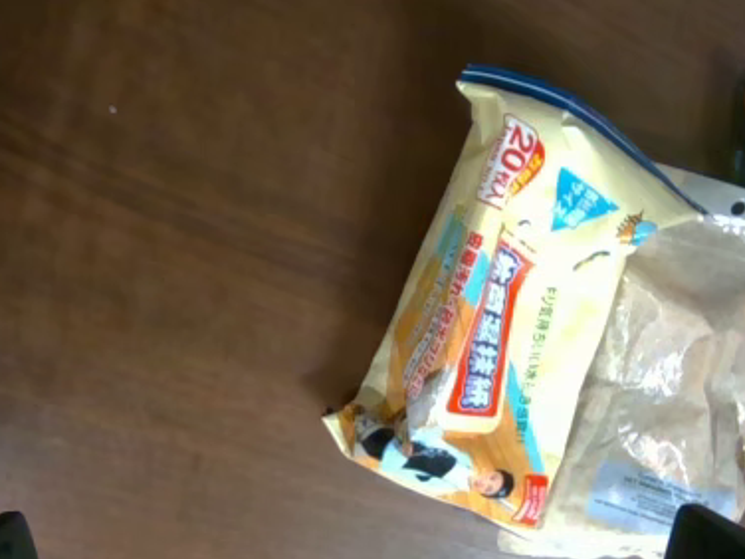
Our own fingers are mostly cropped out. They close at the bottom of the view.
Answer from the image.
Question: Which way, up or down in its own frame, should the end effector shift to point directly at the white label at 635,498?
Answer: down

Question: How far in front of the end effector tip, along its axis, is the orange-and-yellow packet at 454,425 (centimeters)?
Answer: 17.5 cm

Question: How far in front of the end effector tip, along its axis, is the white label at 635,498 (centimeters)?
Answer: 20.1 cm

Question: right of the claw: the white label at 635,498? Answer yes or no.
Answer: yes

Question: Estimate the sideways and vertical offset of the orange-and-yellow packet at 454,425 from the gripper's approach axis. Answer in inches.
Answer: right: 1.8 in, down: 4.1 in

